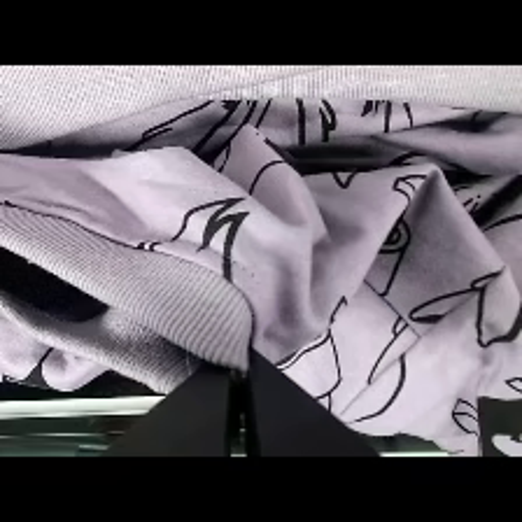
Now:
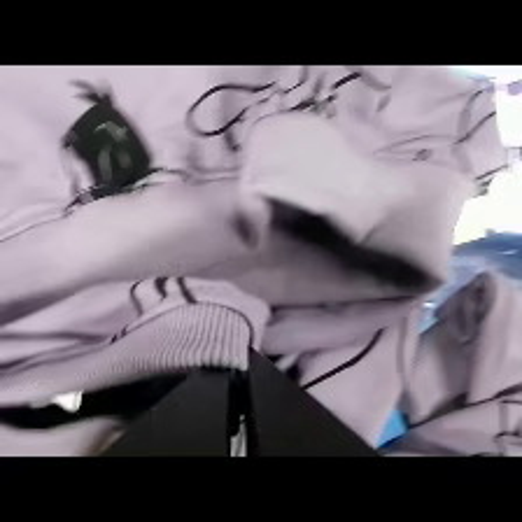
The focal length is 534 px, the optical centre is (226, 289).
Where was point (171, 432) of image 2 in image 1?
on the gripper
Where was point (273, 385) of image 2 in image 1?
on the gripper
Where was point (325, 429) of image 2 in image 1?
on the gripper
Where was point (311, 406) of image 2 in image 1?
on the gripper
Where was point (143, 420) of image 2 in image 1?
on the gripper
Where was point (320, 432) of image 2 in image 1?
on the gripper
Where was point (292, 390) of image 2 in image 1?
on the gripper
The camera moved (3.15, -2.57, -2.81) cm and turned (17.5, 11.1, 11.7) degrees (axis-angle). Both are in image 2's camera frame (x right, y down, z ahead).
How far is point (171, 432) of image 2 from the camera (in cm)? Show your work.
Match in image 1: it moves with the camera, so can't triangulate
Estimated depth ≈ 13.0 cm
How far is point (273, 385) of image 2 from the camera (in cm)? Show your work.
Match in image 1: it moves with the camera, so can't triangulate
Estimated depth ≈ 15.9 cm
